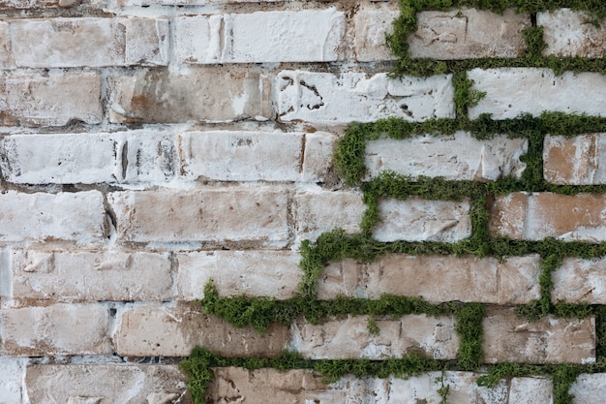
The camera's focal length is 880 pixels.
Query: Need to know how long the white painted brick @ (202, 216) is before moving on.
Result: Maybe 20.5 centimeters.
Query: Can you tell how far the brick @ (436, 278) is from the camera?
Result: 104.9 centimeters.
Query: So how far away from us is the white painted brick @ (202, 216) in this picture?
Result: 105.7 centimeters.
